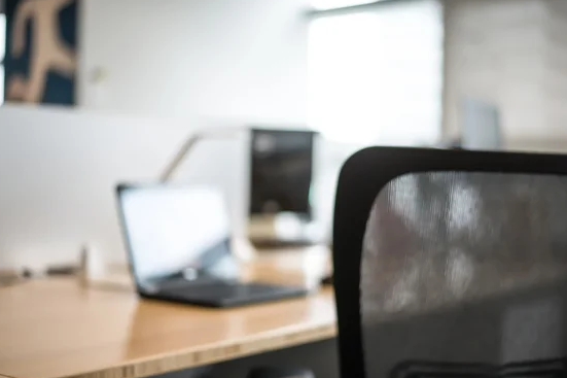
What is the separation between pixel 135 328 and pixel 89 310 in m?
0.21

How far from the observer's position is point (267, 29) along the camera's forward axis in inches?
201

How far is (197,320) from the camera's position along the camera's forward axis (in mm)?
1455

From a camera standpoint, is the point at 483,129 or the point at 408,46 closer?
the point at 483,129

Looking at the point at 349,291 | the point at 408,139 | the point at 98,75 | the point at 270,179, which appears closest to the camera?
the point at 349,291

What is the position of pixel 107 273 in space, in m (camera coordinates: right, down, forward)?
(-0.44, 0.21, 2.03)

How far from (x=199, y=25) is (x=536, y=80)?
194 cm

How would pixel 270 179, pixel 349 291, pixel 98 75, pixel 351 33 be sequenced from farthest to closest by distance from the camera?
1. pixel 351 33
2. pixel 98 75
3. pixel 270 179
4. pixel 349 291

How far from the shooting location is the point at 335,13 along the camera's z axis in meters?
5.25

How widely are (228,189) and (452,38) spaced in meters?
2.54

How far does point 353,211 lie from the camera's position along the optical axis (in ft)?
3.35

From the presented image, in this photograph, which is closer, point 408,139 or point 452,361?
point 452,361

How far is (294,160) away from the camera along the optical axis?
2.50 meters

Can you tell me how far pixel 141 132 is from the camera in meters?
2.26

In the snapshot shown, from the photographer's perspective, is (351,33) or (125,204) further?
(351,33)

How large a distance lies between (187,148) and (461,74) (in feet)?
8.79

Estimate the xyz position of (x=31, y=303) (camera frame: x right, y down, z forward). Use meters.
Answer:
(-0.50, 0.23, 1.61)

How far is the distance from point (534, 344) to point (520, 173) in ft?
0.82

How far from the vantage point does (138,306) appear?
1615mm

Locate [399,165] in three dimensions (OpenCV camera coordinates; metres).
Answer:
(0.14, -0.03, 1.01)

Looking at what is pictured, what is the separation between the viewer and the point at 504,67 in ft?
14.4

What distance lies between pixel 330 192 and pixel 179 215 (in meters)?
1.15

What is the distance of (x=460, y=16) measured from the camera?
4.62 meters
